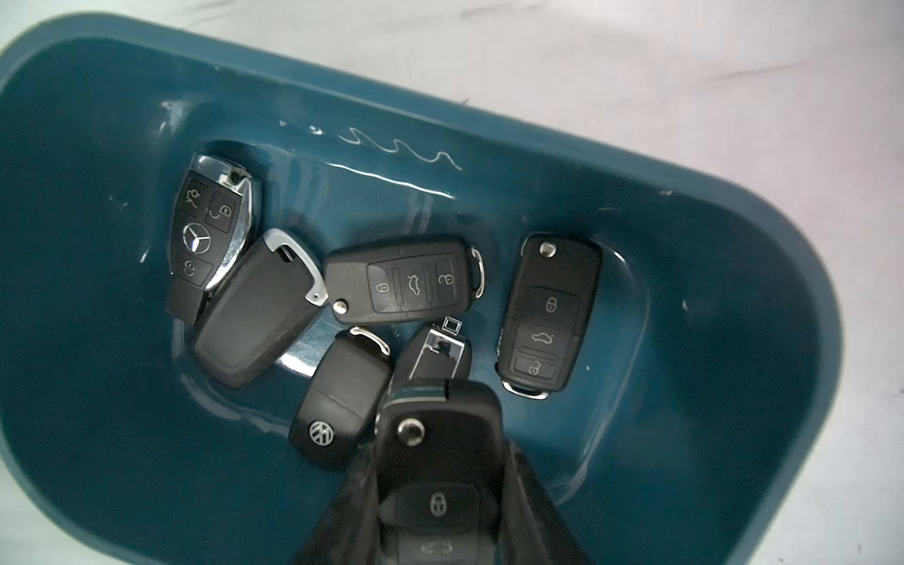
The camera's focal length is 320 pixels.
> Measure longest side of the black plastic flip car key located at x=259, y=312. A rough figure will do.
Estimated 0.07 m.
